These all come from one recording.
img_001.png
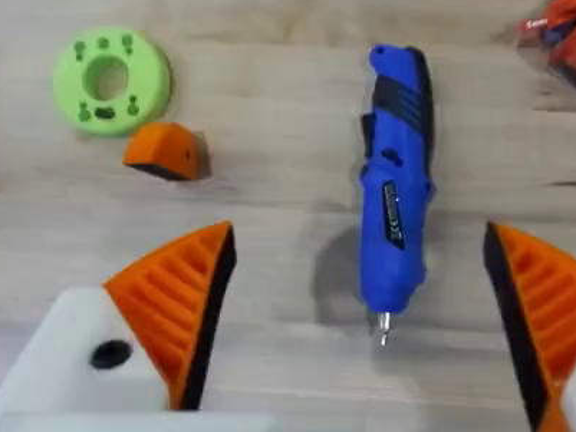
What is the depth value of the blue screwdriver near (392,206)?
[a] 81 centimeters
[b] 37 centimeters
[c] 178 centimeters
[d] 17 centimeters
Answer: [b] 37 centimeters
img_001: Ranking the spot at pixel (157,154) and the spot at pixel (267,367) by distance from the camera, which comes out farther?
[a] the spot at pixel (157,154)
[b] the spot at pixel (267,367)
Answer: [b] the spot at pixel (267,367)
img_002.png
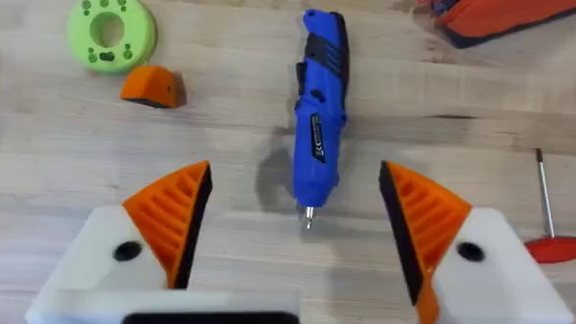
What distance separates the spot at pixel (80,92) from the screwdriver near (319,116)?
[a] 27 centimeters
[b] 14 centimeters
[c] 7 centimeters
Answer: [a] 27 centimeters
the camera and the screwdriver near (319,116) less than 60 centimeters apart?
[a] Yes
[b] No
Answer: [a] Yes
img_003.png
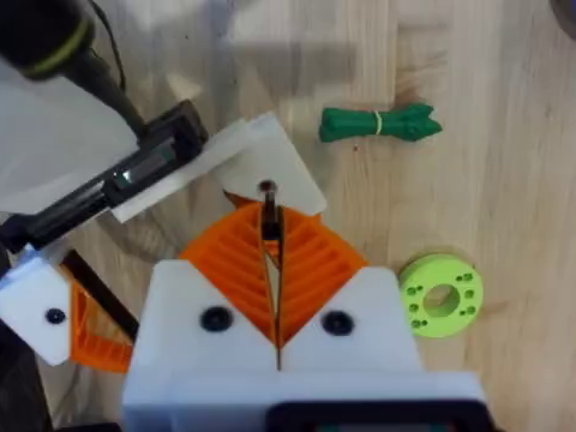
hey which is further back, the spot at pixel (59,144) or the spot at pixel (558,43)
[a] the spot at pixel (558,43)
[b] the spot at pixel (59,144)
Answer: [a] the spot at pixel (558,43)
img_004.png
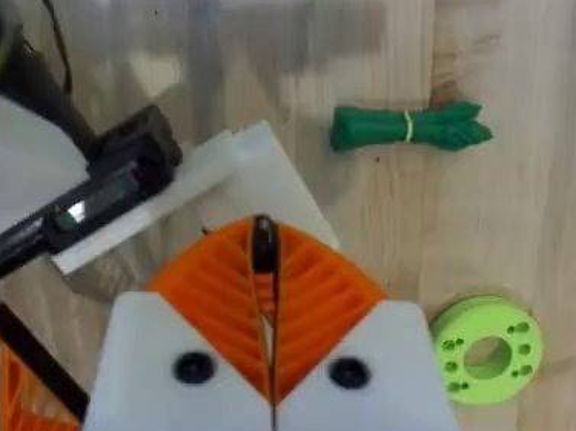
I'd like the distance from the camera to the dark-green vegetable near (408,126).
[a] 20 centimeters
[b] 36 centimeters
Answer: [b] 36 centimeters
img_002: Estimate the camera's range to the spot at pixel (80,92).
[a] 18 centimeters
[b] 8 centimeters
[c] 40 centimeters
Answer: [c] 40 centimeters
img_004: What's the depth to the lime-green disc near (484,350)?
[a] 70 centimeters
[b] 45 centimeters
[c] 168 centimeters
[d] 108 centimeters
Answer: [b] 45 centimeters
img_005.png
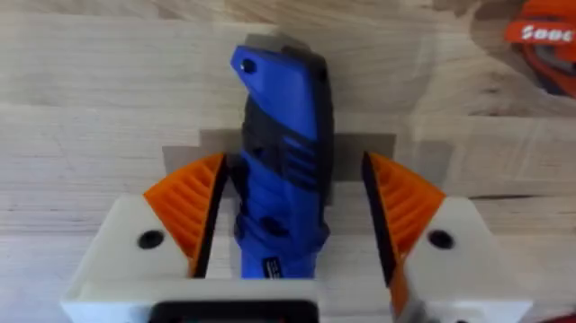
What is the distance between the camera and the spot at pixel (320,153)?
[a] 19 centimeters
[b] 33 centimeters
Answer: [a] 19 centimeters
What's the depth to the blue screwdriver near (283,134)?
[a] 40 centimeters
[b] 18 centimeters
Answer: [b] 18 centimeters
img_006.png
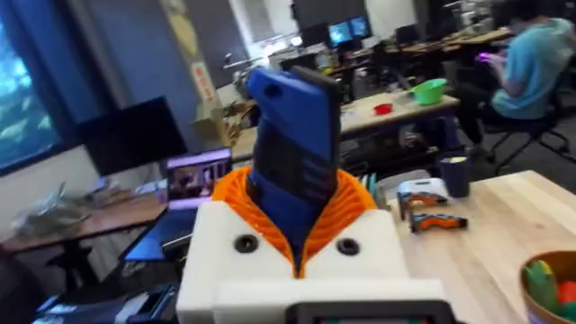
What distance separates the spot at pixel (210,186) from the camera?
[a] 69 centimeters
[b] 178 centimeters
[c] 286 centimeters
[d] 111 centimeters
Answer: [d] 111 centimeters
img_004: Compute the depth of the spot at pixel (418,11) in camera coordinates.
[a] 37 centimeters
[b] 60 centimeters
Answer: [a] 37 centimeters
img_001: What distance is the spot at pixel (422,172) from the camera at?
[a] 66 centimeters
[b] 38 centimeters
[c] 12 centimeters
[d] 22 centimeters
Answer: [b] 38 centimeters
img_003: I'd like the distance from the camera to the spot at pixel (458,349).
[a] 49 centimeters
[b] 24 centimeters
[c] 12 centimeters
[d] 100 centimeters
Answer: [a] 49 centimeters
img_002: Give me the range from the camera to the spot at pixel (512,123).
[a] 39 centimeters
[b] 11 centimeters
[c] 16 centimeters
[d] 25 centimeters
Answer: [a] 39 centimeters
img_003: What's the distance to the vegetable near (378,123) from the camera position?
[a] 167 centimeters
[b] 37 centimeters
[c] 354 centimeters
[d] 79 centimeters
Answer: [b] 37 centimeters
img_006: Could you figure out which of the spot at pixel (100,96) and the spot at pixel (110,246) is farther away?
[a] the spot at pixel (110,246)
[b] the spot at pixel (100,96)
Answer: [b] the spot at pixel (100,96)
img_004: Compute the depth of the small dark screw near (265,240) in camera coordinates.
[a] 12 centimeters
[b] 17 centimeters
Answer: [b] 17 centimeters
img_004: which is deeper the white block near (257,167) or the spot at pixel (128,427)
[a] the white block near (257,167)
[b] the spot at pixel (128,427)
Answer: [a] the white block near (257,167)
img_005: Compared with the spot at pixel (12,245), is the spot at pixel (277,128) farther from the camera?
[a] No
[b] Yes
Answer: [a] No
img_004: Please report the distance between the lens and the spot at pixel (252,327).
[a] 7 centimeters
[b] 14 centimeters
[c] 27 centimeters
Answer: [b] 14 centimeters
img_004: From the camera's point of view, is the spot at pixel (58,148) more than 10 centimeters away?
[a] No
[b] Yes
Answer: [b] Yes
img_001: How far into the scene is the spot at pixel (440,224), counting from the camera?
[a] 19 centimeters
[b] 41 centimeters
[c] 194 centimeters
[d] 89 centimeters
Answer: [b] 41 centimeters
